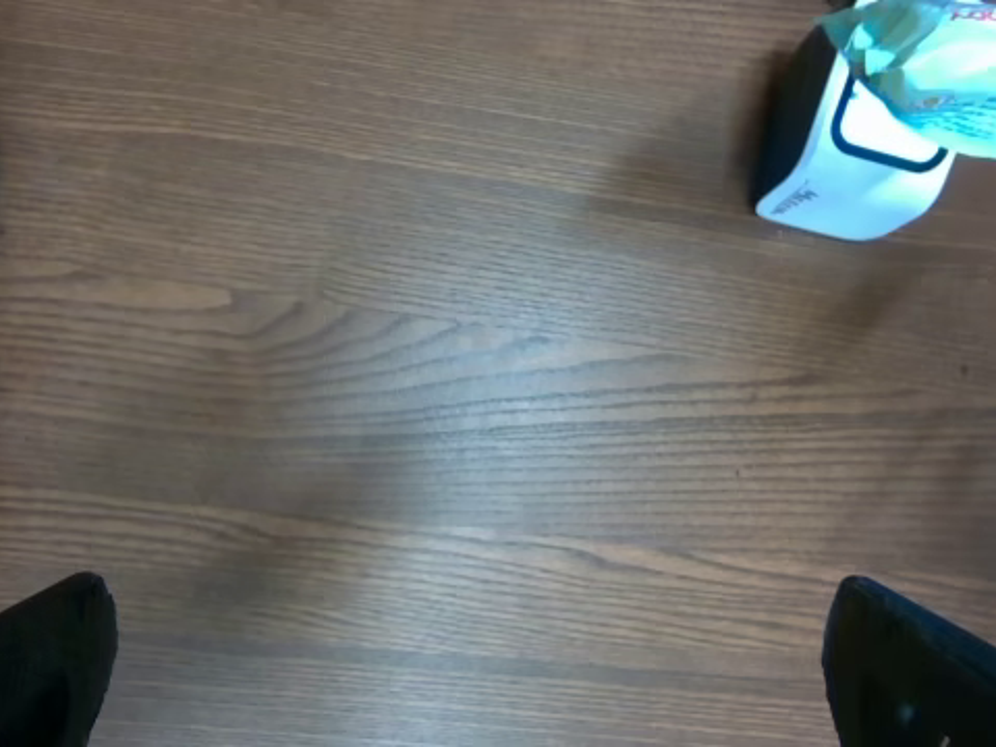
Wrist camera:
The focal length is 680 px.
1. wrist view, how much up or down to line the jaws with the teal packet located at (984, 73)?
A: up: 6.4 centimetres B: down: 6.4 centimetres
A
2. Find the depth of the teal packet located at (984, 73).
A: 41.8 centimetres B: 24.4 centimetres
B
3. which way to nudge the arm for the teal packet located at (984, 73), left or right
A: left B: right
B
